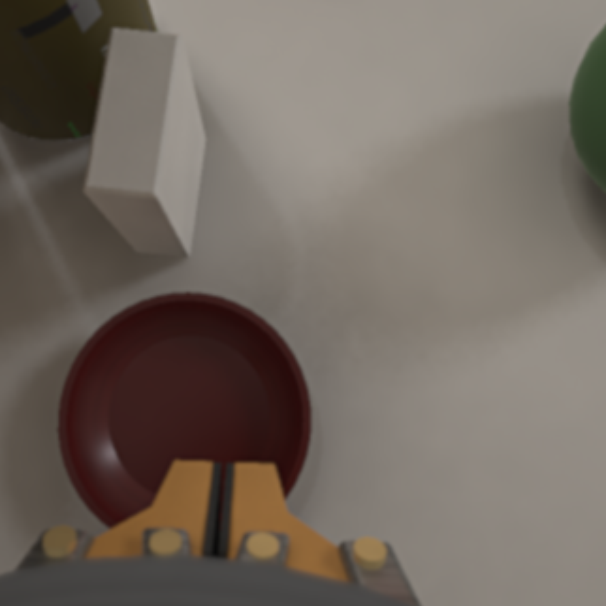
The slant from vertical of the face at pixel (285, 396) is 43 deg.
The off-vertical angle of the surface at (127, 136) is 90 deg.
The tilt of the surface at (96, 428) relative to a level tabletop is 42 deg.
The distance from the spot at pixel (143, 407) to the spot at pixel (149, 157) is 69 mm.
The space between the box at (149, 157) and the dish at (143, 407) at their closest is 11 mm.
